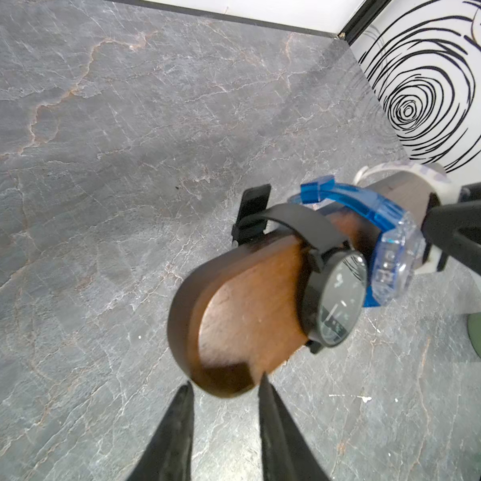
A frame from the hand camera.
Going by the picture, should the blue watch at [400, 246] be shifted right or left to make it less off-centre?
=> left
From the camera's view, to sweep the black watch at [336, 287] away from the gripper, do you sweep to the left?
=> no
